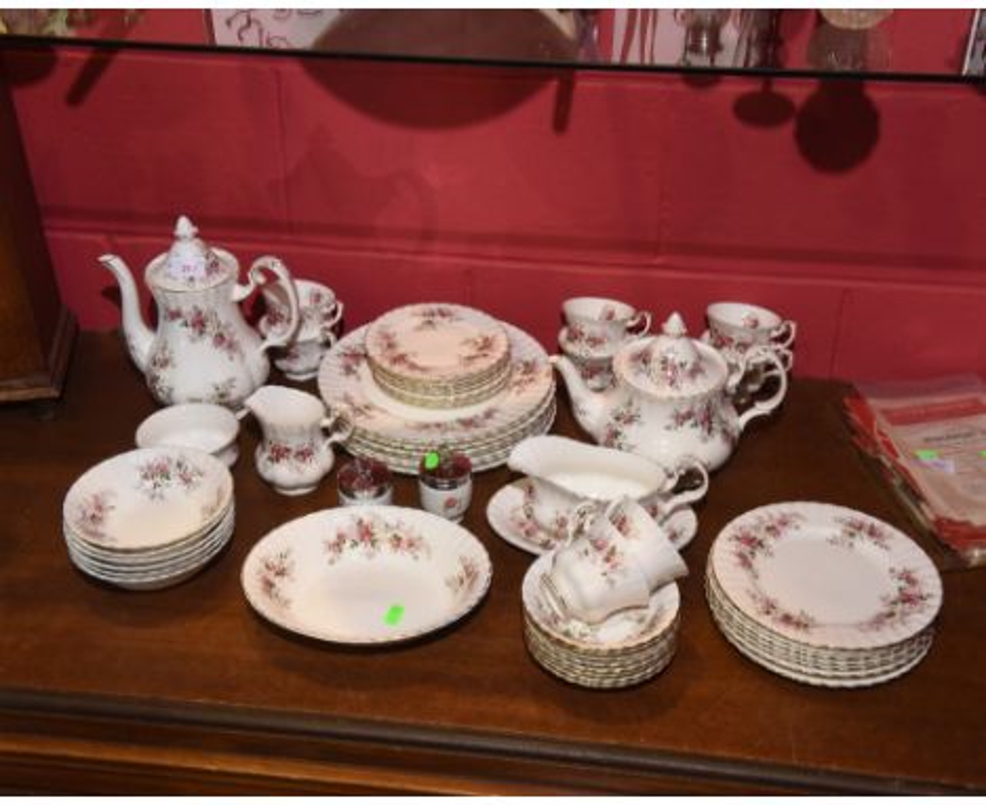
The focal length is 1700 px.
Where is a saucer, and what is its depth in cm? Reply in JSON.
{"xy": [544, 540], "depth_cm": 158.5}
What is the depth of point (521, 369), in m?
1.768
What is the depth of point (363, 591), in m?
1.559
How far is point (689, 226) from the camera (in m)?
1.785
